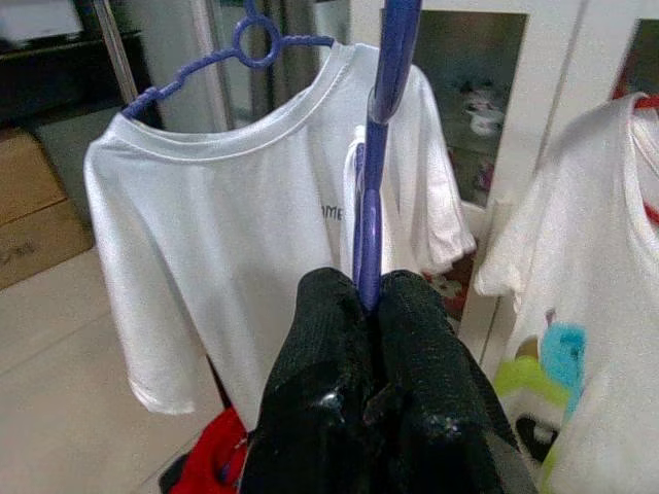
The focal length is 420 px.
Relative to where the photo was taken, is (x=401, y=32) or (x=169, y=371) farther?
(x=169, y=371)

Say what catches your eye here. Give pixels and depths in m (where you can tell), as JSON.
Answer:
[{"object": "white T-shirt", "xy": [268, 206], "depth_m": 0.423}, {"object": "purple hanger", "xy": [373, 175]}]

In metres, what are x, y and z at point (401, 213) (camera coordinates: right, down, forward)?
(0.081, -0.032, 0.476)

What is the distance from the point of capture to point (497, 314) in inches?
32.07

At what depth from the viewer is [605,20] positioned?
1.709 feet

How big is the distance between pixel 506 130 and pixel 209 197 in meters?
0.510

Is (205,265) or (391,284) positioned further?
(205,265)

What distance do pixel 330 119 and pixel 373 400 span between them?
0.360 meters

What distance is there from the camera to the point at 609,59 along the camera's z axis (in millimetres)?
537

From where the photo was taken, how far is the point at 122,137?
33.4 cm

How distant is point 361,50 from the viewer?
0.373m

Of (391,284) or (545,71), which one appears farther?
(545,71)

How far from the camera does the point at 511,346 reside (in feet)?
1.722

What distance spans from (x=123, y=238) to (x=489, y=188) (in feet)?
2.058

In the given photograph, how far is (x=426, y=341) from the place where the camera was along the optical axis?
68 millimetres

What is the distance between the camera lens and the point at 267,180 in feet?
1.348

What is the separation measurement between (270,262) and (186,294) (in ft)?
0.301

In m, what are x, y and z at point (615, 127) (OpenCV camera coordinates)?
(0.239, -0.096, 0.348)
